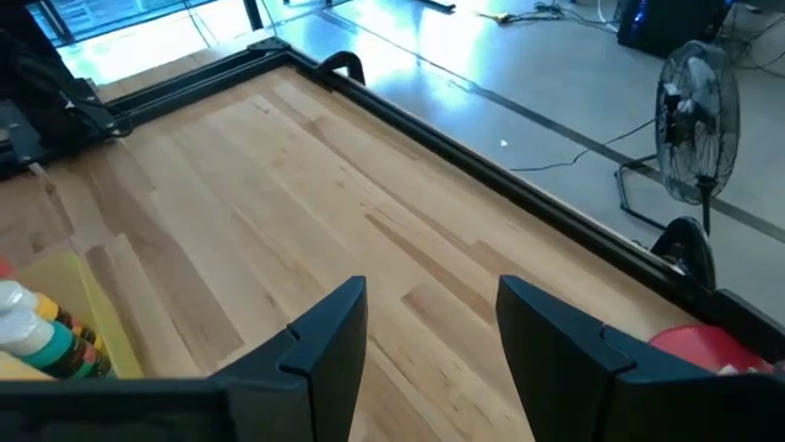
From the wrist camera view, how far is the white cap at x=26, y=330 from the fingertips? Measure in cm. Roughly is fine. Reply in plain English.
Answer: The gap from the gripper tips to the white cap at x=26, y=330 is around 32 cm.
